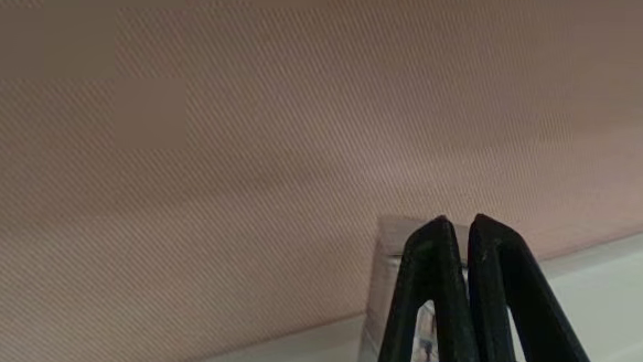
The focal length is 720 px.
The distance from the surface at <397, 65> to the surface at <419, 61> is 1.0 centimetres.
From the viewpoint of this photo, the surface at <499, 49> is 28.1 centimetres away.
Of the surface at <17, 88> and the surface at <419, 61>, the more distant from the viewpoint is the surface at <419, 61>.
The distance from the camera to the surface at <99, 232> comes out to 24.7 centimetres.
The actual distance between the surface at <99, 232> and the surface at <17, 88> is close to 5.4 centimetres.
